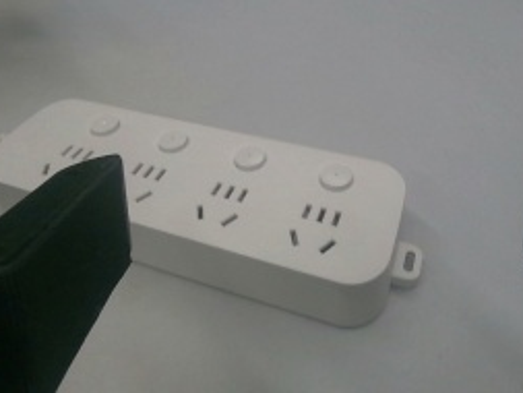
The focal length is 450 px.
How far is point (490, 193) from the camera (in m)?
0.236
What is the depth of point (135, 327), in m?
0.186
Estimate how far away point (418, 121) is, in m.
0.285
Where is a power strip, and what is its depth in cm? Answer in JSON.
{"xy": [265, 216], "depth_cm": 18.8}
